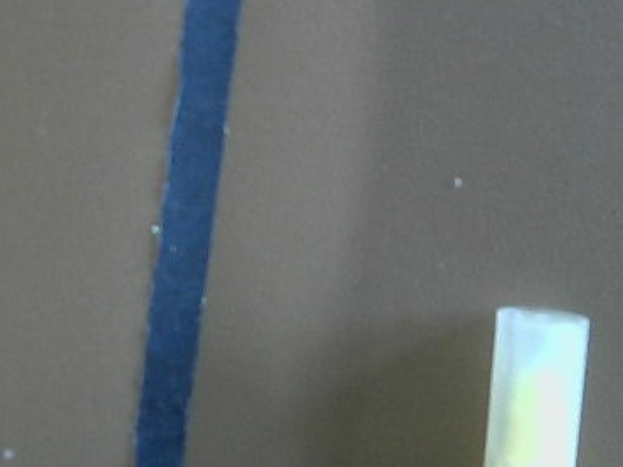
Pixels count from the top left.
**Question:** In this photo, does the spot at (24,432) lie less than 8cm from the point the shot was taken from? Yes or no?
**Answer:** No

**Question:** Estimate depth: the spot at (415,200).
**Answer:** 14.0cm

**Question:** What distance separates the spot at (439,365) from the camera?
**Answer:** 14.2cm

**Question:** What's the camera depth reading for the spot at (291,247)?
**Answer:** 14.4cm

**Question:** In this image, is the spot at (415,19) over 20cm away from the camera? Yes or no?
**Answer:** No

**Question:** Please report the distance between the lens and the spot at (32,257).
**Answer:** 15.1cm

